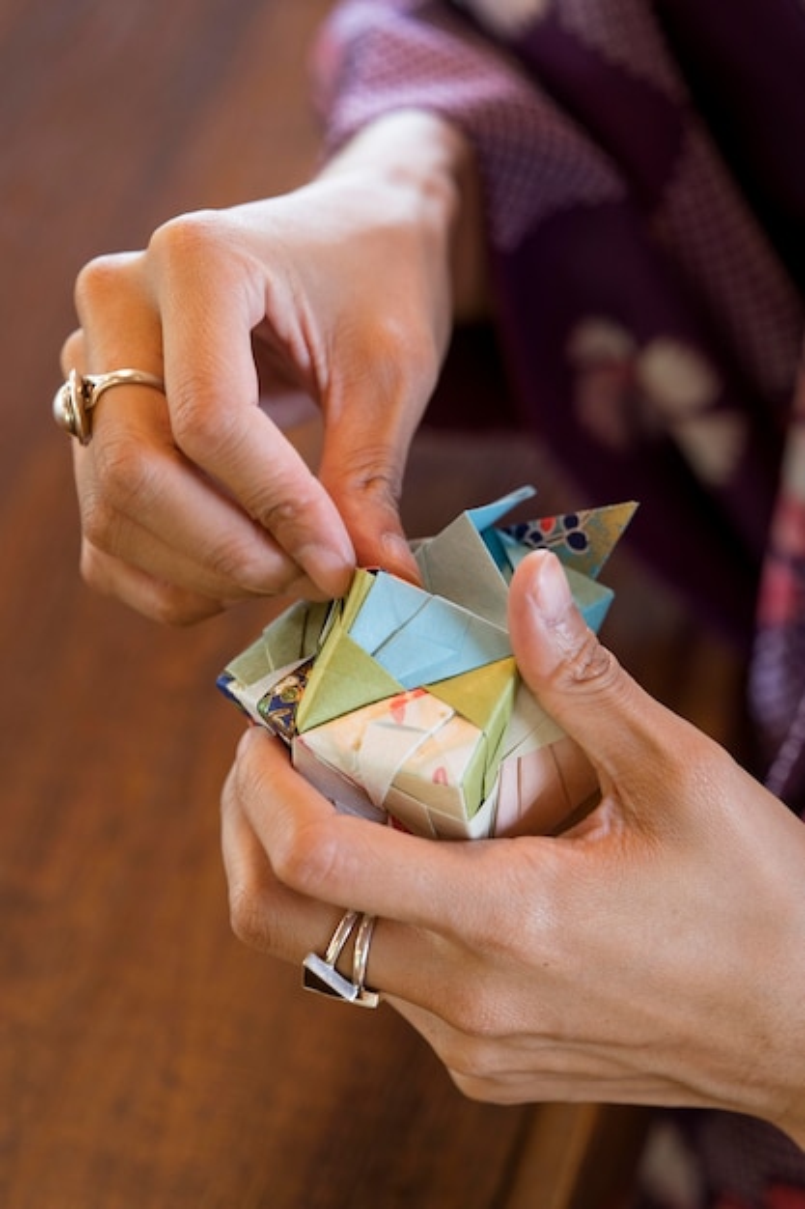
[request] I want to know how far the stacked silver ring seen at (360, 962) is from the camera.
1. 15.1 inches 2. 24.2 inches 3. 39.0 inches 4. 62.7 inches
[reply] 1
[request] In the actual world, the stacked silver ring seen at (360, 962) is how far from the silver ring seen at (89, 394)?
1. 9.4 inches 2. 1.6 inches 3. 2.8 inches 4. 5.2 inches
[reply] 4
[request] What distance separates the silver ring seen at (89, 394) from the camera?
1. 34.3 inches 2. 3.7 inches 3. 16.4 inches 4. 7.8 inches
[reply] 3
